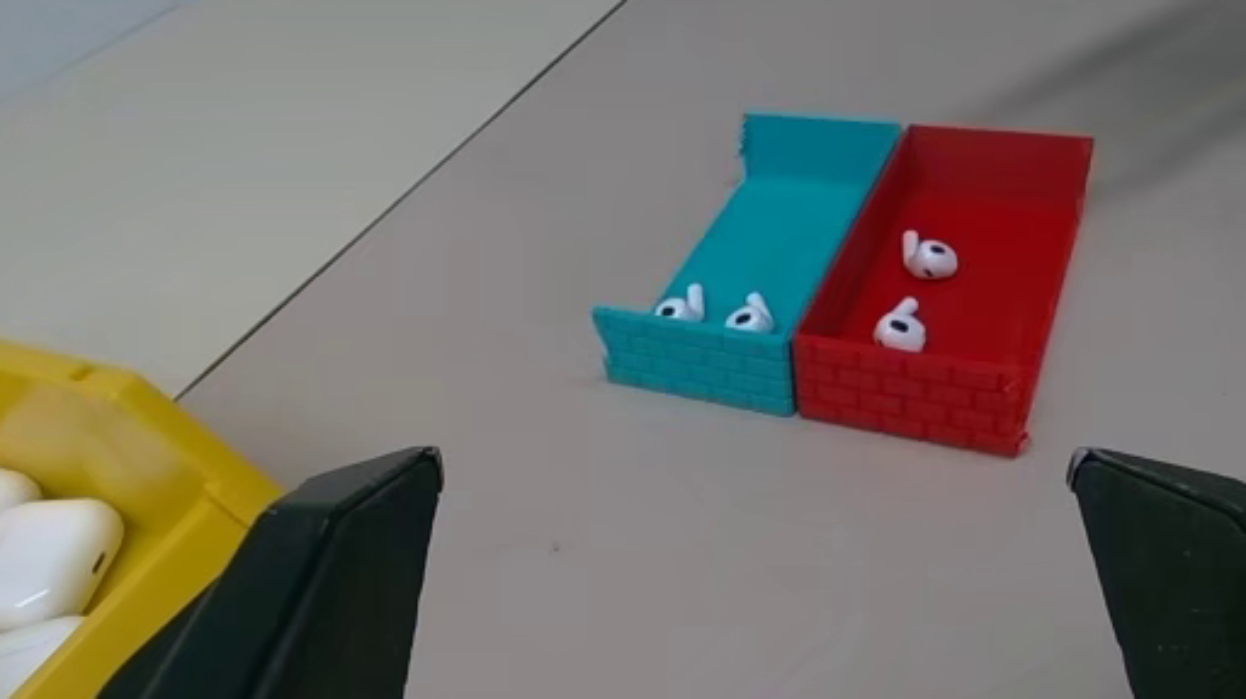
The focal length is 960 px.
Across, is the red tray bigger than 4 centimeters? Yes
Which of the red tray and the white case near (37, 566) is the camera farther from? The red tray
